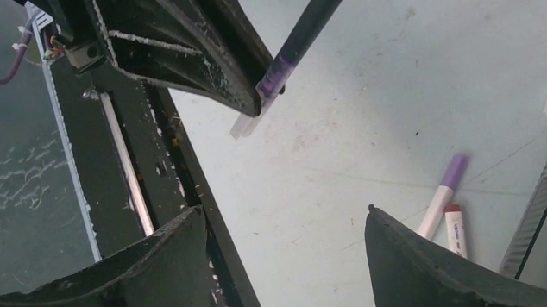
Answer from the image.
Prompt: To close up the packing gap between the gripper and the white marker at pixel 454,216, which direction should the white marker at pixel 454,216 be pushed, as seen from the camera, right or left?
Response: left

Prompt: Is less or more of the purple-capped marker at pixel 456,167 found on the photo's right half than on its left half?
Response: more

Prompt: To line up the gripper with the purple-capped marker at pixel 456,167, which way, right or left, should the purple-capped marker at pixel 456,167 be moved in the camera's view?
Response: left

